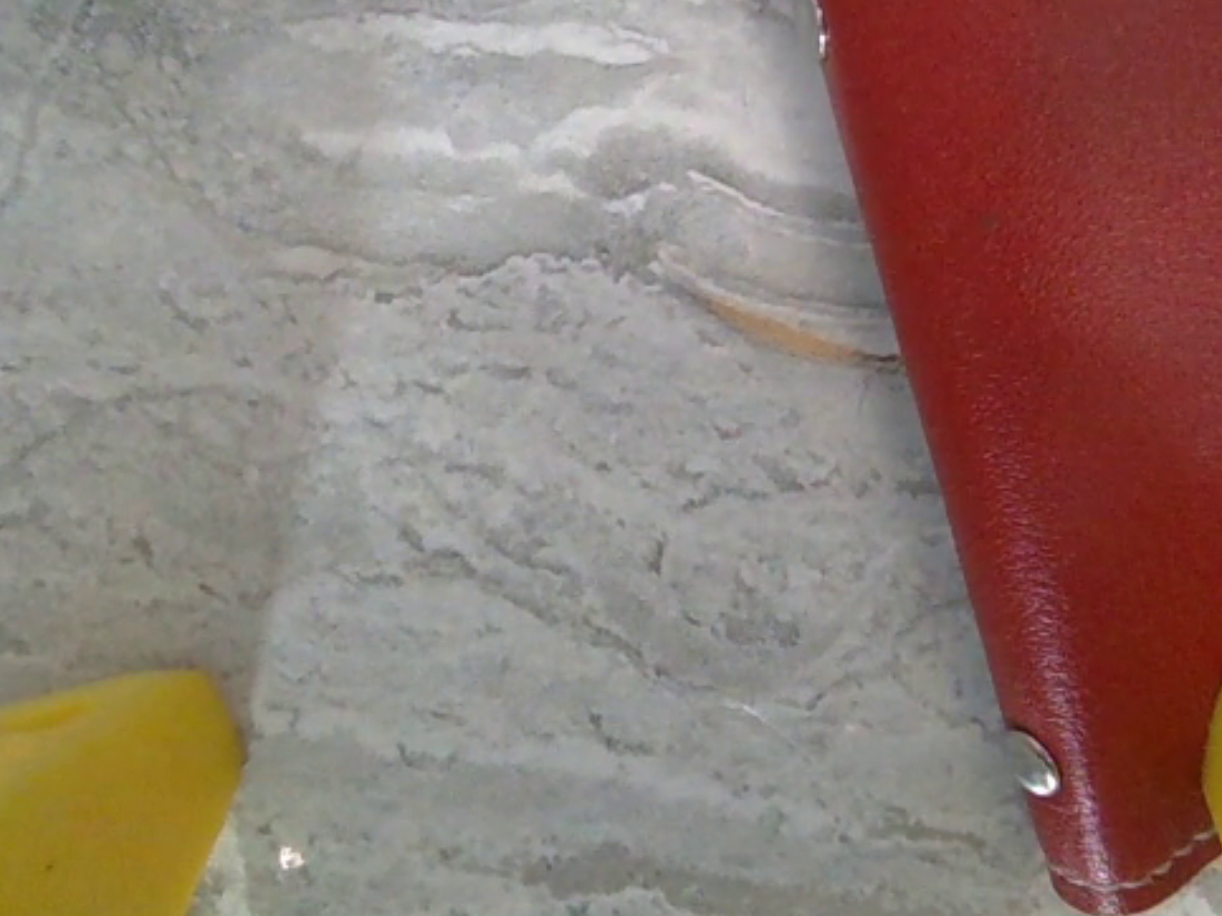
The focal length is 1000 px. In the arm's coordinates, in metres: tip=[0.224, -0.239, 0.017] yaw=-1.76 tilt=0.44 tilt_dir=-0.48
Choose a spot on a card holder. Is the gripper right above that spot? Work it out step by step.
Card holder: pixel (1142, 256)
Where the gripper would land: (701, 708)
Gap right in the image ≈ 0.034 m
Gap up in the image ≈ 0.043 m
Image right, in the arm's axes = (cos(yaw), sin(yaw)) = (cos(-1.76), sin(-1.76)) = (-0.188, -0.982)
Image up, in the arm's axes = (-sin(yaw), cos(yaw)) = (0.982, -0.188)
Move = gap right * image right + gap up * image up = 0.034 * (-0.188, -0.982) + 0.043 * (0.982, -0.188) = (0.036, -0.041) m
Goal = tip + move = (0.224, -0.239) + (0.036, -0.041) = (0.260, -0.280) m
Distance to move = sqrt(0.036^2 + (-0.041)^2) = 0.055 m
Lined up (within 0.02 m)? 0.055 >= 0.02, so no
